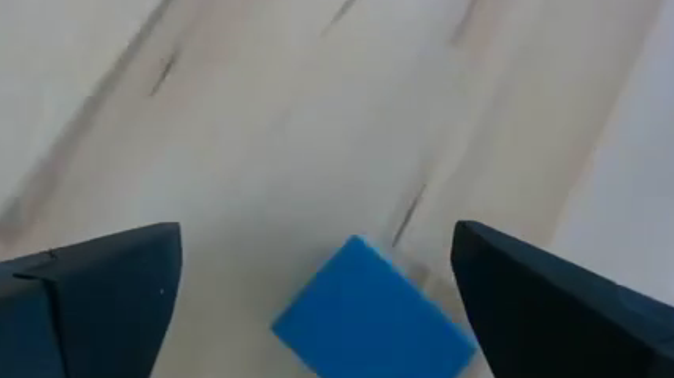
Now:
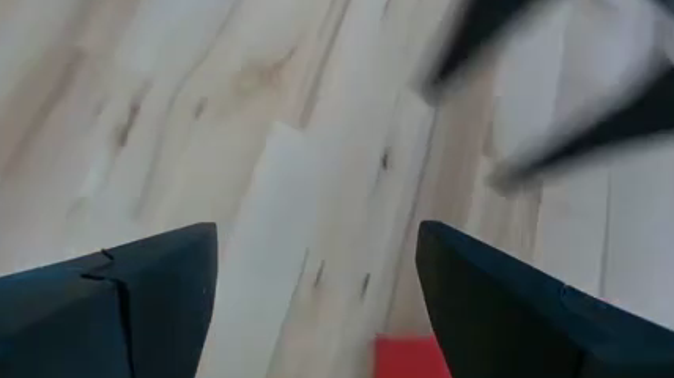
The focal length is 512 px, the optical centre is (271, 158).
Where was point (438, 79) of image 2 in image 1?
out of view
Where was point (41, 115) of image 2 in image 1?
out of view
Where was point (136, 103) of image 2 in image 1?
out of view
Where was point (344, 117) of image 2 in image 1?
out of view
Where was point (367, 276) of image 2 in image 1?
out of view
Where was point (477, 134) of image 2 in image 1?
out of view
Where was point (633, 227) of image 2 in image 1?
out of view
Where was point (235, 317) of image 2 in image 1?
[609, 260]
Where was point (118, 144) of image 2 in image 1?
out of view
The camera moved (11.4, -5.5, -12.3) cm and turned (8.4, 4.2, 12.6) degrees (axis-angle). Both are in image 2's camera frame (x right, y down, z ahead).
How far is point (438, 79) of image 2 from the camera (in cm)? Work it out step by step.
In image 1: out of view, so can't triangulate
Estimated depth ≈ 21.5 cm
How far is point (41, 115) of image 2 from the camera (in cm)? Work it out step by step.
In image 1: out of view, so can't triangulate
Estimated depth ≈ 30.1 cm
